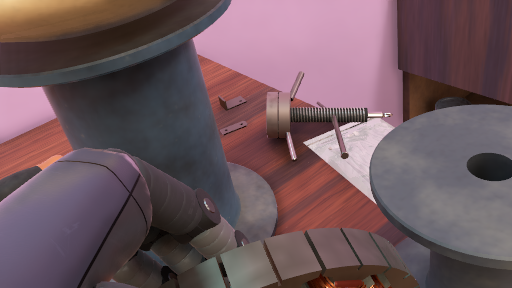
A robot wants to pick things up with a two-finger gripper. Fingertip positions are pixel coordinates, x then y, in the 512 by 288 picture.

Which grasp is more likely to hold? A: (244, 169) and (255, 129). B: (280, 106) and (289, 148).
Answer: B

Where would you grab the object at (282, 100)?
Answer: [[256, 137], [305, 131]]

